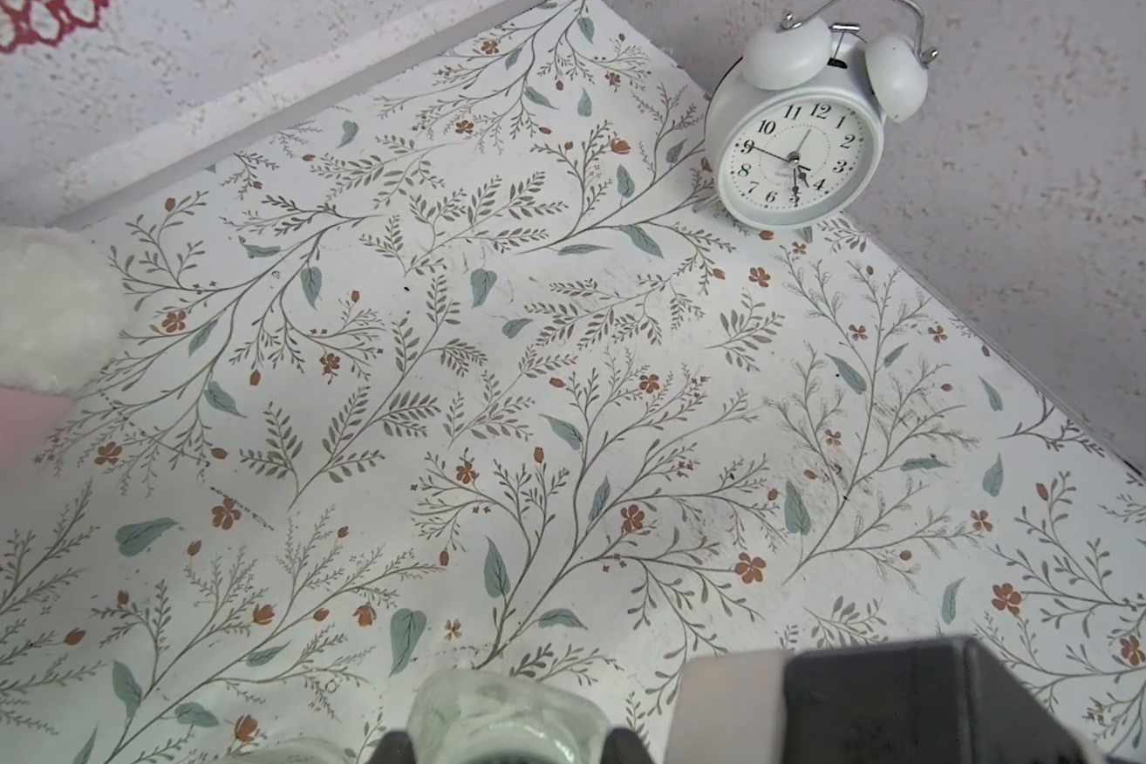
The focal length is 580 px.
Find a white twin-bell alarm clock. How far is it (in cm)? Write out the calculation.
Position in the image: (805, 100)
Edges: (743, 54), (881, 148)
Apparent size = sqrt((881 - 743)**2 + (148 - 54)**2) = 167 px
Actual size ~ 10.4 cm
Depth = focal length * actual size / apparent size = 580 * 10.4 / 167 = 36.1 cm
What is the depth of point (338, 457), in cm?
35.1
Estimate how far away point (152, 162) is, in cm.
42.9
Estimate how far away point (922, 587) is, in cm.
34.9
